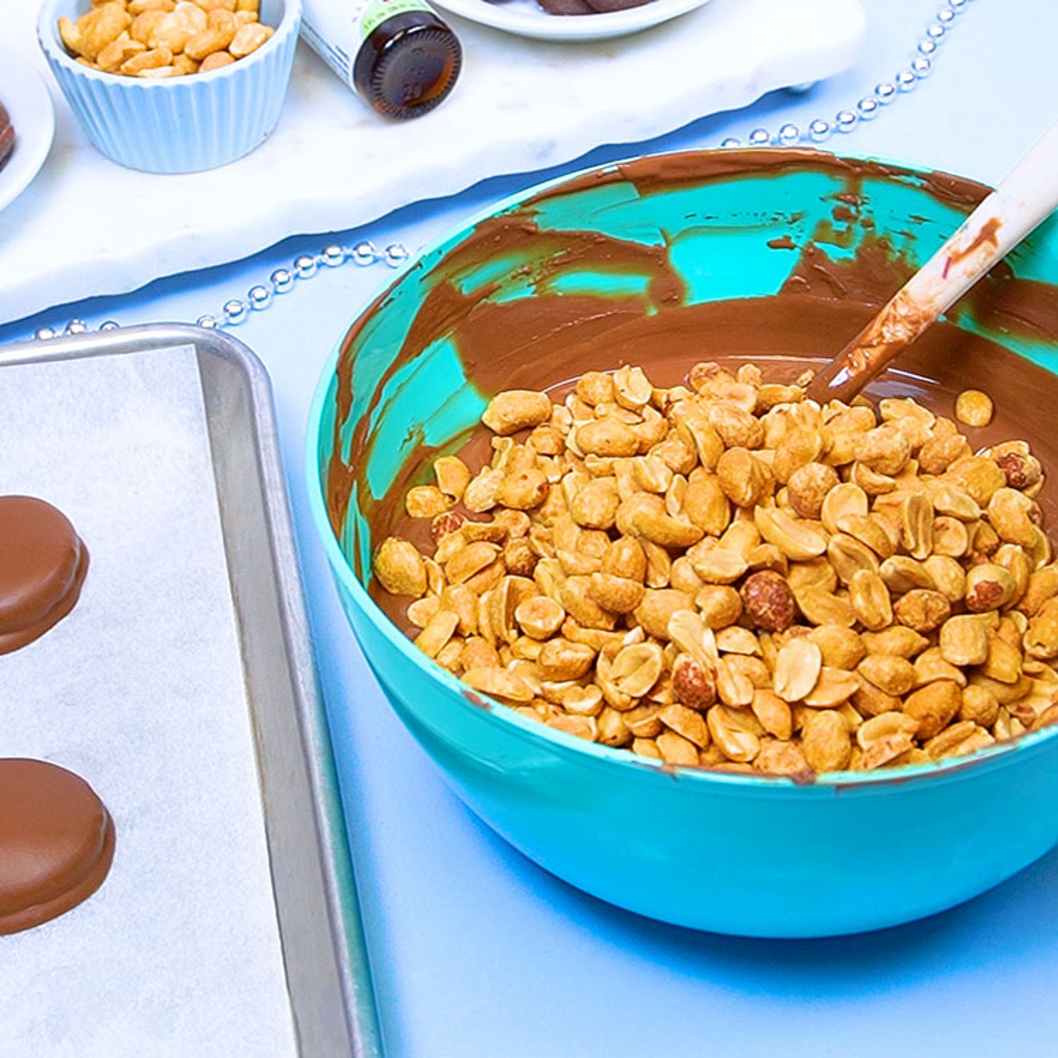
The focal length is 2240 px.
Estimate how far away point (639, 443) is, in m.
0.741
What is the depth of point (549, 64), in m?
0.957
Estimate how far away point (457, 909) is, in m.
0.724
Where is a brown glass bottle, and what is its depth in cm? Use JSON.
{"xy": [408, 64], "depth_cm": 91.5}
